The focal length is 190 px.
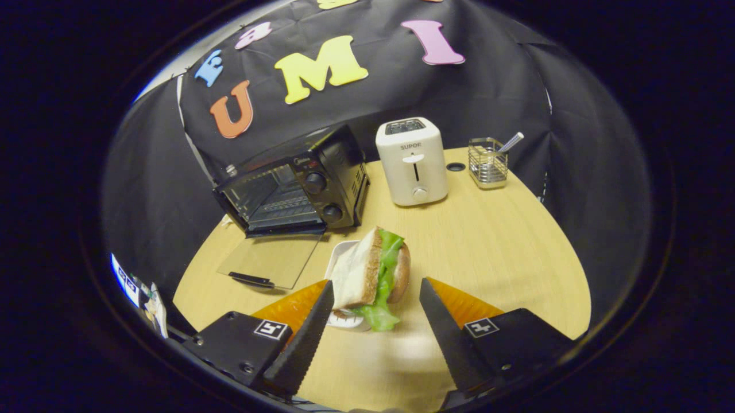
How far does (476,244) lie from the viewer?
9.77 inches

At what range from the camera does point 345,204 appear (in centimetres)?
30.6

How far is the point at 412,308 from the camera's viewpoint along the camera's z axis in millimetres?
199

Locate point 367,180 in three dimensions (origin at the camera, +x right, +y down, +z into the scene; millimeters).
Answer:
(-6, -93, 485)

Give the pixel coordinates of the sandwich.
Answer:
[370,275]

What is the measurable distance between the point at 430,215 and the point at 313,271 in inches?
9.66

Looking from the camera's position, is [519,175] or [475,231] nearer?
[475,231]

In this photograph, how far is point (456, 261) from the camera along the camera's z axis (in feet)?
0.776

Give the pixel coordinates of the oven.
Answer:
[293,183]

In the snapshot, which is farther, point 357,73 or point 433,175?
point 357,73

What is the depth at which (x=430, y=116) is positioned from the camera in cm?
52.3

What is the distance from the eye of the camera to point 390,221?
355mm

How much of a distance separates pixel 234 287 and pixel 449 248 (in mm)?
468

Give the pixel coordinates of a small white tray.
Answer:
[348, 322]

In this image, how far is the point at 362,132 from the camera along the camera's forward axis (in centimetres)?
60.3

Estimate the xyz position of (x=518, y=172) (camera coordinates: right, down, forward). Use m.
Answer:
(0.631, -0.184, 0.570)

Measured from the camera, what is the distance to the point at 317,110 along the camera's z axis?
56.9cm

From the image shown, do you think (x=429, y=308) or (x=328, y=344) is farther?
(x=328, y=344)

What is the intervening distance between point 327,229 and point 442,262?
245 millimetres

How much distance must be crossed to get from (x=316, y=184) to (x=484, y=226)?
0.289 m
